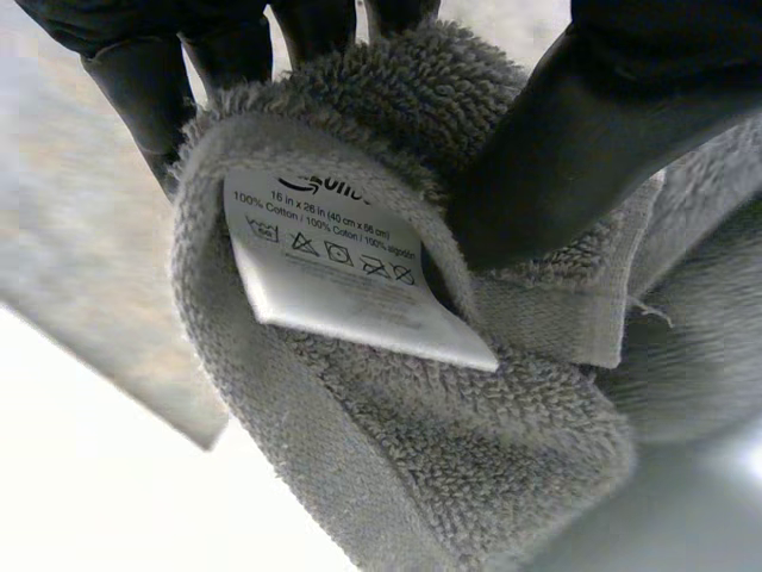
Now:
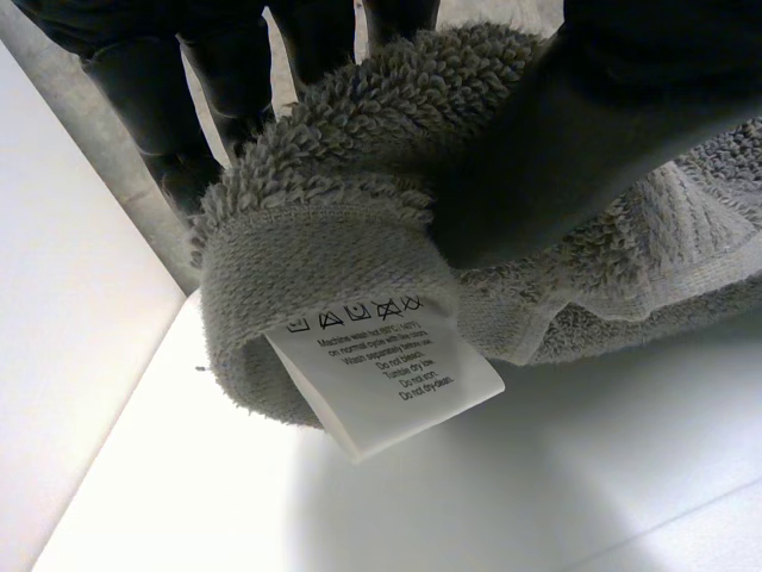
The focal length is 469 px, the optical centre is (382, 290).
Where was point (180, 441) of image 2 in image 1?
out of view
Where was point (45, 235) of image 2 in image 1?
[68, 454]
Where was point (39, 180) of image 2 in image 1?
[52, 406]
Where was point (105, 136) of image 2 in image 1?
[98, 340]
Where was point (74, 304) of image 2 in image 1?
[107, 507]
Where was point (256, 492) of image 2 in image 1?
out of view
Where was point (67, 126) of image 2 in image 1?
[64, 344]
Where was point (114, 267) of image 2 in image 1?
[135, 455]
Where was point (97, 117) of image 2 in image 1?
[87, 327]
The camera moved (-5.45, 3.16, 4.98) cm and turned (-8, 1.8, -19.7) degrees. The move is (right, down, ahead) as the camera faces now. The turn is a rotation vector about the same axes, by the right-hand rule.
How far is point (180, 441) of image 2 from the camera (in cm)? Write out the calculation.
In image 1: out of view, so can't triangulate
Depth by eye ≈ 30.7 cm
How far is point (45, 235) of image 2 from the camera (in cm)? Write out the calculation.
In image 1: (68, 454)
Lens distortion: small
Without the rotation = (68, 454) rotated by (8, -1.8, 19.7) degrees = (28, 272)
Disparity in y = 272 - 235 = 37 px
Pixels from centre = 272 - 290 = -18 px
Depth = (focal length · move down - pixels from centre · move ahead) / disparity = (469 · 3.16 - (-18) · 4.98) / 37 = (1482.04 - (-89.64)) / 37 = 1571.68 / 37 = 42.5 cm
